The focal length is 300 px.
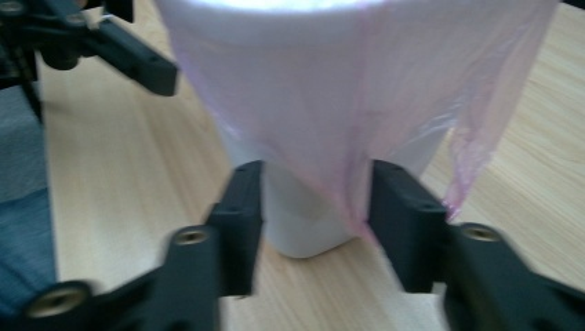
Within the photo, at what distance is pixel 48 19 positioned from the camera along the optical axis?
0.136 meters

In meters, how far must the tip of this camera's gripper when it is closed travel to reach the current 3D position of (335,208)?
0.034

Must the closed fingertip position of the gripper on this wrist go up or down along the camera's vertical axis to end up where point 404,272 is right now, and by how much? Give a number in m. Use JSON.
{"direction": "down", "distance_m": 0.021}

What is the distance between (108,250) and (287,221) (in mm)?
129

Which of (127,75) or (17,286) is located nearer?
(127,75)

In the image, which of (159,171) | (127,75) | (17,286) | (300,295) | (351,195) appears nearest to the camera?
(351,195)

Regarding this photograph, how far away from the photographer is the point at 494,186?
0.706 feet

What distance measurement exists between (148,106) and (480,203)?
28.9 centimetres

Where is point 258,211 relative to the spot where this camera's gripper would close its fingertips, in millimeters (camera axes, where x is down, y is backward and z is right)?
(6, 31, -18)

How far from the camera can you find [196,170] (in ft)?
0.762

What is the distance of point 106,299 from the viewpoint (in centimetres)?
5.8

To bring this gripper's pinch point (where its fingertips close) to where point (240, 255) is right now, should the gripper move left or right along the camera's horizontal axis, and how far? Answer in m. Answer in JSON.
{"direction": "left", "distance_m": 0.021}

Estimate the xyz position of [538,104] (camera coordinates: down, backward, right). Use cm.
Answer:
(-5.5, -26.7, 22.2)

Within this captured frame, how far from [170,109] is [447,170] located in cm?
24.3

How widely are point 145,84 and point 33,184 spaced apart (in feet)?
3.442

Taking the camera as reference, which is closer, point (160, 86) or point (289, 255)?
point (160, 86)

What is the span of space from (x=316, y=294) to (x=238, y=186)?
0.115 metres

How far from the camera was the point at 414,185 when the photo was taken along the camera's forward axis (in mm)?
83

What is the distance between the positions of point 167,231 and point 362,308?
0.133m

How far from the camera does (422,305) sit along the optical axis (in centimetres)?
16.8

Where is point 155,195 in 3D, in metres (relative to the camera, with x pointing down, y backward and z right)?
(0.022, -0.220, -0.101)

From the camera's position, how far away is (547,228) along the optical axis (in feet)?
0.638

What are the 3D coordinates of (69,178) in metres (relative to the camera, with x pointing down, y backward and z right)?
(0.011, -0.234, -0.175)

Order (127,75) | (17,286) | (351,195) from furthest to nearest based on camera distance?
1. (17,286)
2. (127,75)
3. (351,195)

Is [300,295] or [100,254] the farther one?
[100,254]

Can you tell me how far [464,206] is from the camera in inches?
8.14

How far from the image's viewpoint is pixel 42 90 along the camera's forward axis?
1.009ft
